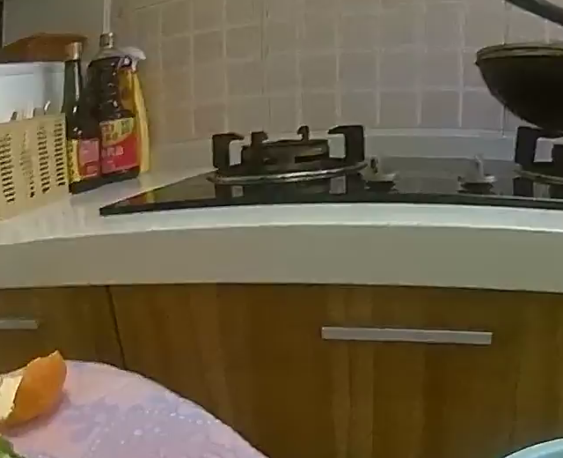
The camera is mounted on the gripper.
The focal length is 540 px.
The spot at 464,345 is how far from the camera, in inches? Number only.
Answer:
16.9
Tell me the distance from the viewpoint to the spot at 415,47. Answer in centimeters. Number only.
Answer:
93.7
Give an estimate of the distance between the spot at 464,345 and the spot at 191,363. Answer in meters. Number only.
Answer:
0.265
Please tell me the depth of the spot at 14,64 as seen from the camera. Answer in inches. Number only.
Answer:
34.2
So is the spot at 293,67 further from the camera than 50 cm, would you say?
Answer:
yes
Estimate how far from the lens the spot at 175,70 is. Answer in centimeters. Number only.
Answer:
109.8
